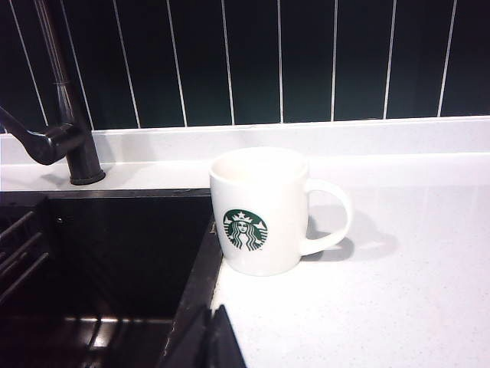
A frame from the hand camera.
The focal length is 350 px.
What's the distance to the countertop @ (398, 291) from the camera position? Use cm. Maybe 28 cm.
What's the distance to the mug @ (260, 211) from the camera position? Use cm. Maybe 27 cm.
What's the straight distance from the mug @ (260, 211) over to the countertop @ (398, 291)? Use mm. Around 126 mm, point to point.
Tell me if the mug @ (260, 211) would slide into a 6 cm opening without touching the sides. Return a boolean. false
